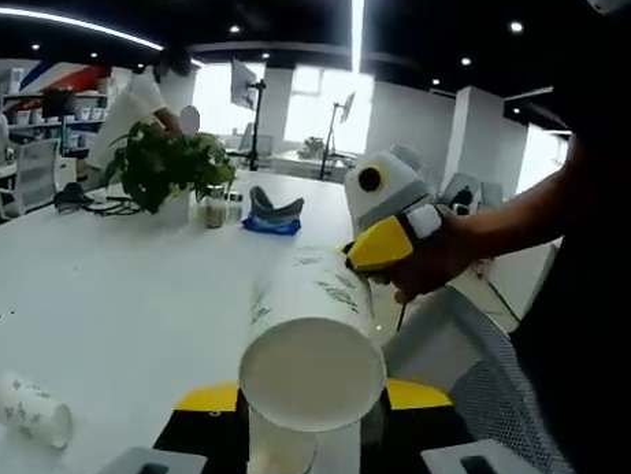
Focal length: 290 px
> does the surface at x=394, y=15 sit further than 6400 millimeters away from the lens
no
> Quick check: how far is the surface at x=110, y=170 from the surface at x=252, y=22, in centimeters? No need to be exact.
My estimate is 460 centimeters.
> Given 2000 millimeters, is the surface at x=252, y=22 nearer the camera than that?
no
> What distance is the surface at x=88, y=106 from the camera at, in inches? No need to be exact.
It's about 150 inches away.
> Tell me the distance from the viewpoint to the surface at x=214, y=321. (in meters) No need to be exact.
It's roughly 0.44 meters from the lens.
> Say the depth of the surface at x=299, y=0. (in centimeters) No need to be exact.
305 centimeters or so.
